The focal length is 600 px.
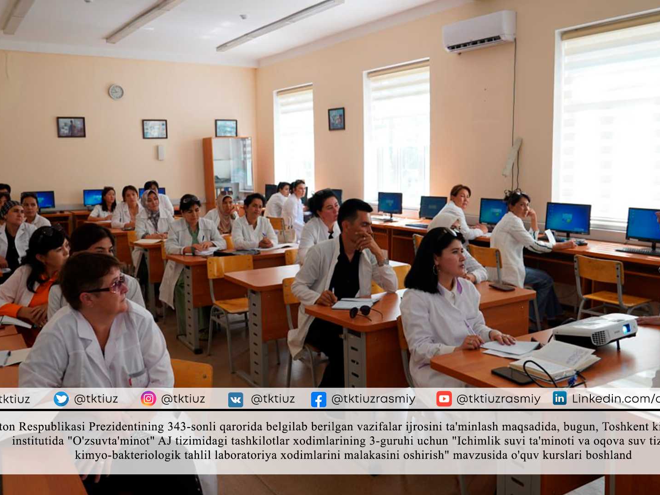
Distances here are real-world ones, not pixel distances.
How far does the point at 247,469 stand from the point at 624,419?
74.2 inches

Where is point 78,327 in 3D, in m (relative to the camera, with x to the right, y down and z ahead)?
(-0.86, 0.27, 2.05)

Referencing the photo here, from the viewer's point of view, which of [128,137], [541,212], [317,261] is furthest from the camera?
[128,137]

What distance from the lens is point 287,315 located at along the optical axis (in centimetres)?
405

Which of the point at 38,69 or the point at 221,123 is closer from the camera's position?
the point at 38,69

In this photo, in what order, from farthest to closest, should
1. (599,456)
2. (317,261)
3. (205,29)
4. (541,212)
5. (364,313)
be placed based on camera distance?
(205,29), (541,212), (317,261), (364,313), (599,456)

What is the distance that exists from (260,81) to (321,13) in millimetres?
3797

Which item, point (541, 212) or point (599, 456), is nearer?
point (599, 456)

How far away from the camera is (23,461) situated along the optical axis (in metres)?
1.63

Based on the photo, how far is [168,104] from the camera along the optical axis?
10.7m

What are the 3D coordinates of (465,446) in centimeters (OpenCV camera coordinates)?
(61, 90, 270)

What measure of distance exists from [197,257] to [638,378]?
3737mm

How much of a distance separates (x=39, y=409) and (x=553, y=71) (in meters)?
5.89

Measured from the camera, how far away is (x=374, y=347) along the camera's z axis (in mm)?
3048

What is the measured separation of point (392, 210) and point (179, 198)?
4510 millimetres

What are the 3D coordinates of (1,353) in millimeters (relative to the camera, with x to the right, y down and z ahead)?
(-1432, 461, 2605)

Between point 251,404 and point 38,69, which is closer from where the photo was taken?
point 251,404

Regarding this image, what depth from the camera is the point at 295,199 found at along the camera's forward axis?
29.6 ft

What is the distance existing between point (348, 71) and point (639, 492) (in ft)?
26.1

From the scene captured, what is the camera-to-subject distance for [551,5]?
6187 millimetres

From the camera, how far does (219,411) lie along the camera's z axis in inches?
150

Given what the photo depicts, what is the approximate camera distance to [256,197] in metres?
6.16

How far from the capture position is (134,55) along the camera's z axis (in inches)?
403
